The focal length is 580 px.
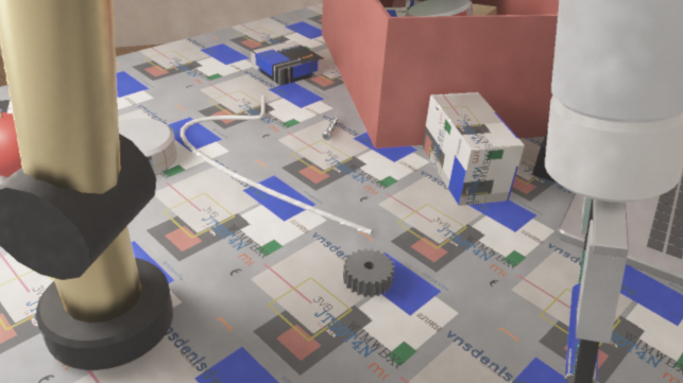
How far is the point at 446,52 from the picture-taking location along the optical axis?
2.245ft

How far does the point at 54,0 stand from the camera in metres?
0.301

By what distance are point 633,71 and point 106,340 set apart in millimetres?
397

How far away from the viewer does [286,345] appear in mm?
488

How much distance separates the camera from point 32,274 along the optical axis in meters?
0.541

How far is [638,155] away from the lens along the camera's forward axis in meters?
0.258

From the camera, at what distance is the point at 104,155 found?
379 millimetres

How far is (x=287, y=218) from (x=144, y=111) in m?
0.295

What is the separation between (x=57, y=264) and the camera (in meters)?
0.399

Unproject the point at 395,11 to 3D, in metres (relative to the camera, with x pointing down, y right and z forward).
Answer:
(-0.278, 0.084, 0.896)

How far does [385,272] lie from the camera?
0.538m

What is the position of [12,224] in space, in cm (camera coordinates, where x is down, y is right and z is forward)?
(2.2, -21.5, 38.7)

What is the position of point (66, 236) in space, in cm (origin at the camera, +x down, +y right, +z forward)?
(2.9, -17.7, 37.9)

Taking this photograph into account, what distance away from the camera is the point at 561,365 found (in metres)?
0.483
